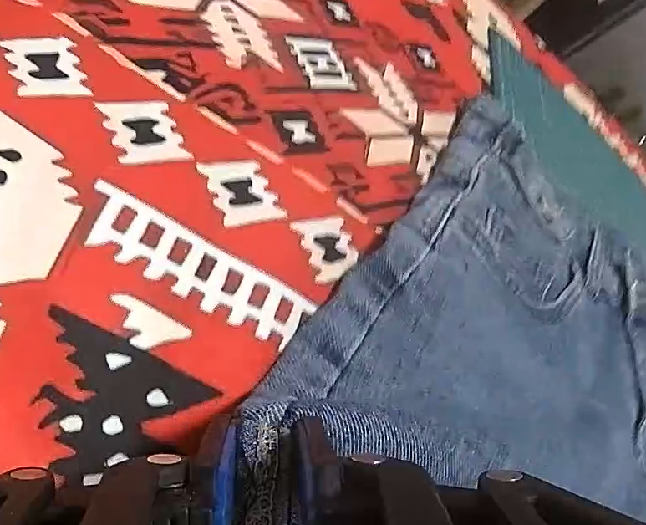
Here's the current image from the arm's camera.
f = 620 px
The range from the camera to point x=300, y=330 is 227 millimeters.
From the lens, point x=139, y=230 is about 203 millimeters away.
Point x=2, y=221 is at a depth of 173 millimeters.
